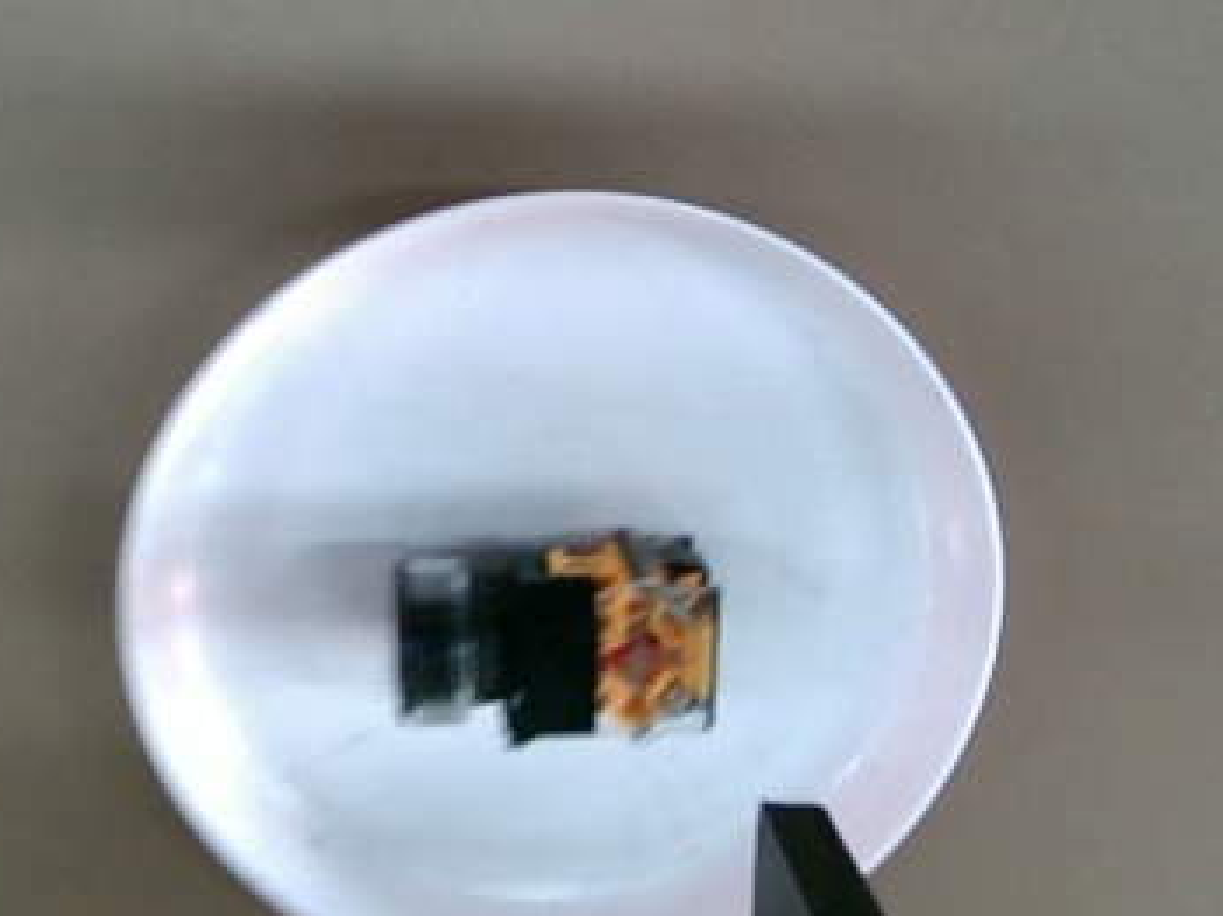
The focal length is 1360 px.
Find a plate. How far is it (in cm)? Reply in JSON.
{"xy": [557, 375], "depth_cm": 28.8}
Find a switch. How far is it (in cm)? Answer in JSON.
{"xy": [564, 638], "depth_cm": 27.4}
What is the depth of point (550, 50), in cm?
27.2
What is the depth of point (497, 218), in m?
0.264
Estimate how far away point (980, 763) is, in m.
0.316
